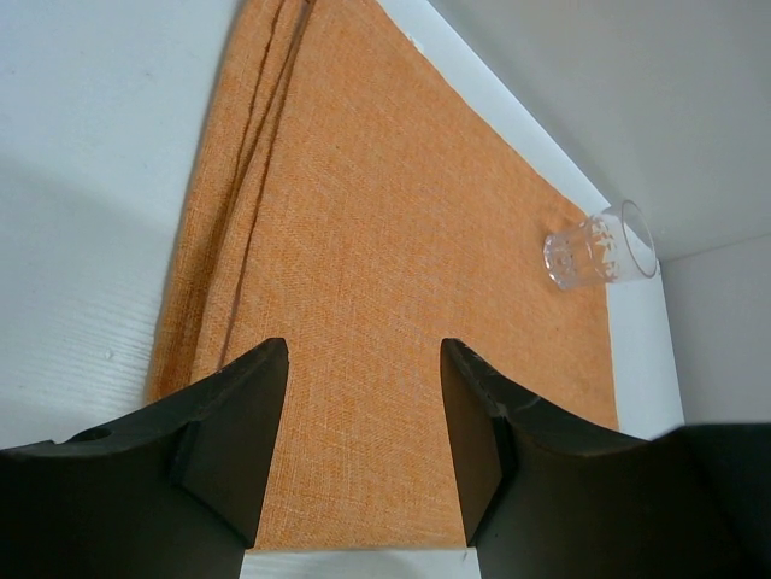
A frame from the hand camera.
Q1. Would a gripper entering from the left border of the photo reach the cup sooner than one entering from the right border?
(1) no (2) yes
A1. (1)

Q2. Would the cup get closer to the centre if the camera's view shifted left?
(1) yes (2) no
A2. (2)

